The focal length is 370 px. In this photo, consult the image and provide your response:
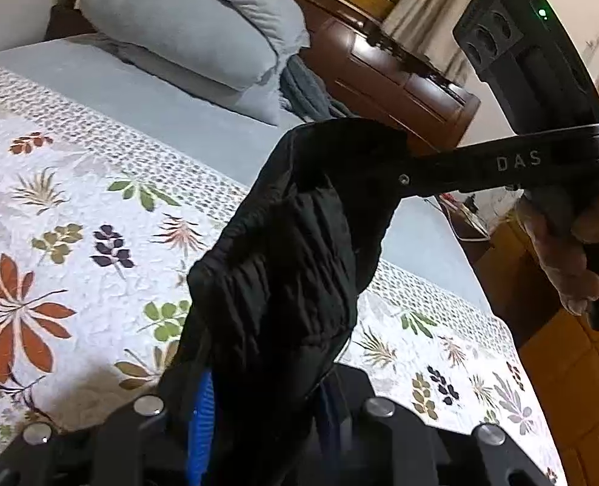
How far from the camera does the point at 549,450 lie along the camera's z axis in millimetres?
636

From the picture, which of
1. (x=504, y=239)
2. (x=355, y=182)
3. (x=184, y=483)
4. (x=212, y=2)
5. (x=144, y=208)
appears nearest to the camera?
(x=184, y=483)

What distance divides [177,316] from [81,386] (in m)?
0.171

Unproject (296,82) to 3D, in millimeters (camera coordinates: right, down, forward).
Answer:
(-1, -673, 1464)

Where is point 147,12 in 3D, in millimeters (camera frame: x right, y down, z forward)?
(-451, -720, 923)

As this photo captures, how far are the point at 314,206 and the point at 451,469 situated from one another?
0.076 m

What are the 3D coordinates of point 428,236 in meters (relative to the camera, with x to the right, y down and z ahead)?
(0.468, -0.024, 1.294)

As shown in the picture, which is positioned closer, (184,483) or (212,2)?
(184,483)

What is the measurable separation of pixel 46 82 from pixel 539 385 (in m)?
2.394

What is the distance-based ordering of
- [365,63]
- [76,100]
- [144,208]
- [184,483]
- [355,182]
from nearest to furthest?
[184,483]
[355,182]
[144,208]
[76,100]
[365,63]

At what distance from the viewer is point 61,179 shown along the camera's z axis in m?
0.499

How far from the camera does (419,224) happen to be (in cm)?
133.7

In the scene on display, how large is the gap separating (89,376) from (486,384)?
0.764m

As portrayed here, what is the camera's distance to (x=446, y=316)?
86.3 cm

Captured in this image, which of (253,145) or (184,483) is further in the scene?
(253,145)

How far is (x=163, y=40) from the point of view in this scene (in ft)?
3.213

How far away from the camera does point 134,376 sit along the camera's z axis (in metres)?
0.344

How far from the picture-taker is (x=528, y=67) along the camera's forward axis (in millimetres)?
148

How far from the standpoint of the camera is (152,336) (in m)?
0.403

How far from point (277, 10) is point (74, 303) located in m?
1.112

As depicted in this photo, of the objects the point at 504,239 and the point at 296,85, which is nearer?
the point at 296,85

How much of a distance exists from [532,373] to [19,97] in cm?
240.7

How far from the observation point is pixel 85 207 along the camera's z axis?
494mm
